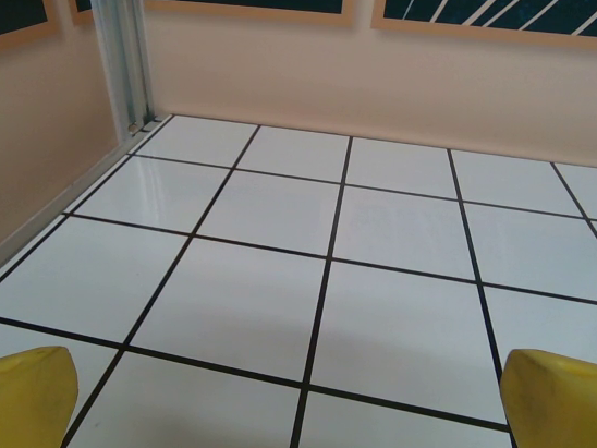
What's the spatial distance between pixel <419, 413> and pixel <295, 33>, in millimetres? My estimate is 381 millimetres.
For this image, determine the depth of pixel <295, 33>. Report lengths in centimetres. 44.8 centimetres.
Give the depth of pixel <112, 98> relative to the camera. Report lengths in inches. 19.0 inches or so.
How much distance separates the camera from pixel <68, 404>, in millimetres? Around 91 millimetres.
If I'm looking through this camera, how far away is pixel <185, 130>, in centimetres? About 45.1 centimetres.
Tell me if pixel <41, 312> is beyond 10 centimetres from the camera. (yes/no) Yes
